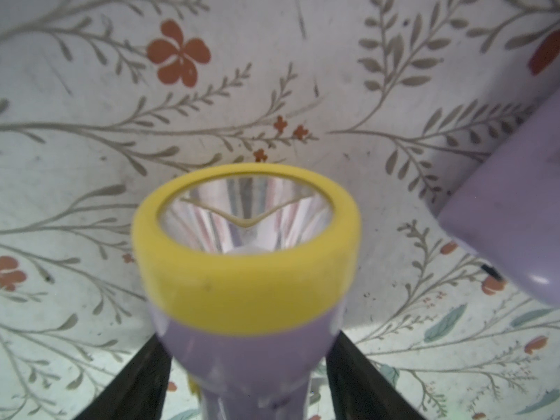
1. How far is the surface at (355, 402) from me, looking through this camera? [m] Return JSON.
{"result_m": 0.069}
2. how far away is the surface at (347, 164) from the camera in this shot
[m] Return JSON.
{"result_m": 0.076}
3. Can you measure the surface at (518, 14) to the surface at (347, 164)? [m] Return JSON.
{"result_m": 0.054}
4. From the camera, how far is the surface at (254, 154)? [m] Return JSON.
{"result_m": 0.069}
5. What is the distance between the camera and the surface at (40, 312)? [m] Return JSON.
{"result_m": 0.074}
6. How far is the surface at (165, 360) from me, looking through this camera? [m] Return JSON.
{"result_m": 0.077}
